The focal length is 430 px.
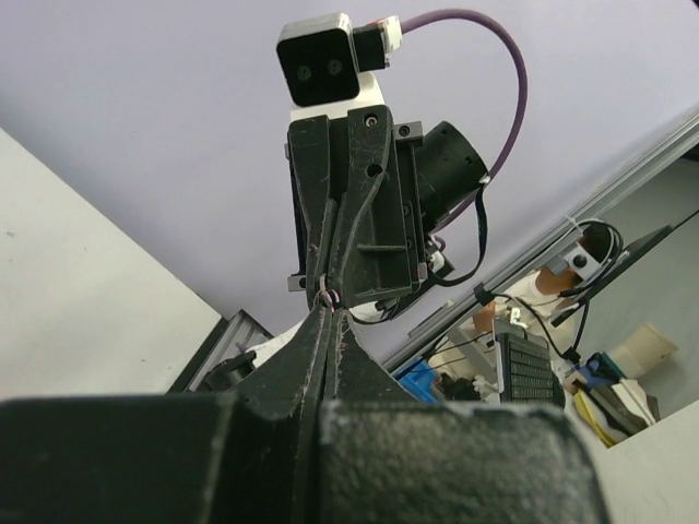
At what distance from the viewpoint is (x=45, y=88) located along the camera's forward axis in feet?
2.50

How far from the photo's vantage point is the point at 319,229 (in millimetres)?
188

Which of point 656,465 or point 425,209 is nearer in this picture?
point 425,209

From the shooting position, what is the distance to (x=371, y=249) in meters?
0.21

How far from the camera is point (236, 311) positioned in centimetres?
89.6

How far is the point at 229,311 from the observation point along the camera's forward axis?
2.945ft

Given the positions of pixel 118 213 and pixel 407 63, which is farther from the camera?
pixel 118 213

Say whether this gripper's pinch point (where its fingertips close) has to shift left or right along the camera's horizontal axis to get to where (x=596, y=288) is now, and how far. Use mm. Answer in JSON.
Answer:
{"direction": "right", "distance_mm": 371}

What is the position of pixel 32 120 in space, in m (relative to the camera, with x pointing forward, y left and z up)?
(0.785, 0.583, 0.271)

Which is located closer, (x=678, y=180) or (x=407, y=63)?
(x=407, y=63)

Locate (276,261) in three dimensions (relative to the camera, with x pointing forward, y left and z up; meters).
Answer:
(0.847, 0.138, 0.011)

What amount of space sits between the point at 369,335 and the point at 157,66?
0.63 m

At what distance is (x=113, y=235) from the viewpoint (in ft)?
2.53

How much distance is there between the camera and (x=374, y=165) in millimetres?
210

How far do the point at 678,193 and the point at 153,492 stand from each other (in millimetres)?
4508

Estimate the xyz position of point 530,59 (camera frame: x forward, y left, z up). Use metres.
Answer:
(0.678, -0.292, 0.331)

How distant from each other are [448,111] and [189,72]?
447mm

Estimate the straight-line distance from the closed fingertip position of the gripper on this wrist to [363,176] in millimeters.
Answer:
84

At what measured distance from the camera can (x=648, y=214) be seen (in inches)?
141.39

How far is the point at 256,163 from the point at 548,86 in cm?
51.1

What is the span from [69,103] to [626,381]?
296.0 centimetres

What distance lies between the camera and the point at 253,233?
82.9 centimetres

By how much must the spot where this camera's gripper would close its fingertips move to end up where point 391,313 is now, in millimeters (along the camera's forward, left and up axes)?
(487, -70, -52)

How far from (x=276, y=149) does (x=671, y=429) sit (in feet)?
7.90

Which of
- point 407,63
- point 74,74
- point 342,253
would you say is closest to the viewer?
point 342,253

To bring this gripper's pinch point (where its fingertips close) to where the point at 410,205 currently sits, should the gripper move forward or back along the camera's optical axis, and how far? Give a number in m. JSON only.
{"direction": "forward", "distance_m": 0.084}

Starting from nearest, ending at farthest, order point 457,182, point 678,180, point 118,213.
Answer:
point 457,182
point 118,213
point 678,180
